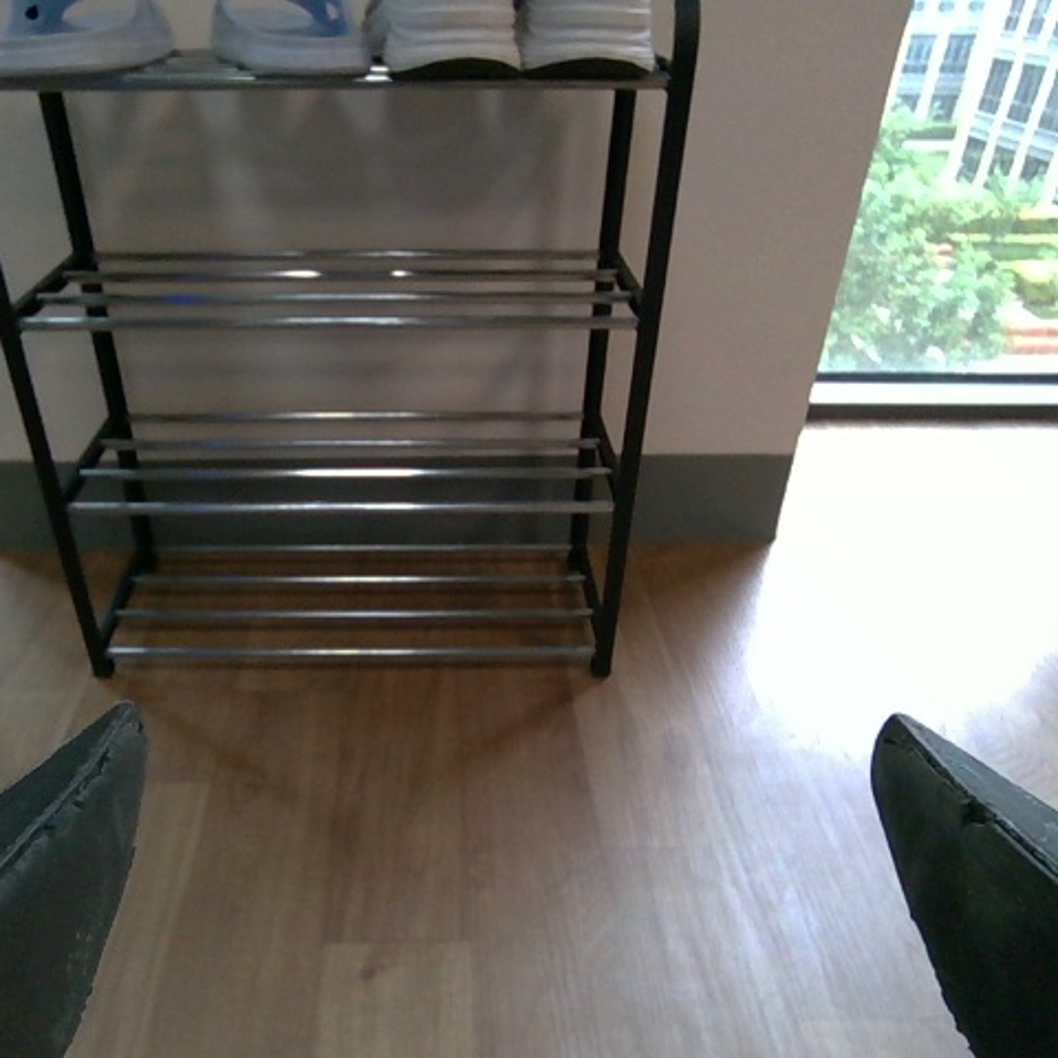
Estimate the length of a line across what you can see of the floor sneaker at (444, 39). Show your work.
Actual size: about 10.0 cm
Opposite edges: (366, 39), (514, 39)
Apparent size = 514 - 366 = 148 px
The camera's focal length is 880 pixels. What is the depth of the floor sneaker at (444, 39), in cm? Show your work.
Distance from the camera = focal length * actual size / apparent size = 880 * 10.0 / 148 = 59.5 cm
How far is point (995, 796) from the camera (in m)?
0.08
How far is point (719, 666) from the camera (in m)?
0.93
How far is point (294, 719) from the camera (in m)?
0.86
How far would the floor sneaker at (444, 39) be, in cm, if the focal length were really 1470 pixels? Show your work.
Distance from the camera = focal length * actual size / apparent size = 1470 * 10.0 / 148 = 99.3 cm
